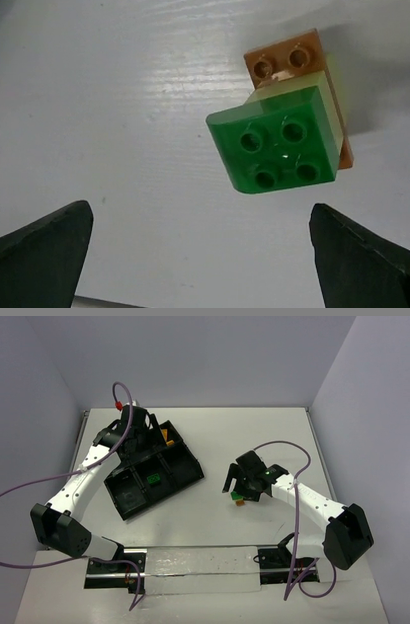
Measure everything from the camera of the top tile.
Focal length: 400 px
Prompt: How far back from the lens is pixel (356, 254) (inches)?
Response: About 3.9 in

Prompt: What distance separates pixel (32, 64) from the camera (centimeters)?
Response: About 25.7 cm

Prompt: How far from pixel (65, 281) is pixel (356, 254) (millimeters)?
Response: About 89 mm

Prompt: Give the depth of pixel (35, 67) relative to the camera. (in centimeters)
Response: About 25.7 cm

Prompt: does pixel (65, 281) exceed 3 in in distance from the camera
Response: Yes

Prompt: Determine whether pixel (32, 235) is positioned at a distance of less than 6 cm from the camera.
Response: No

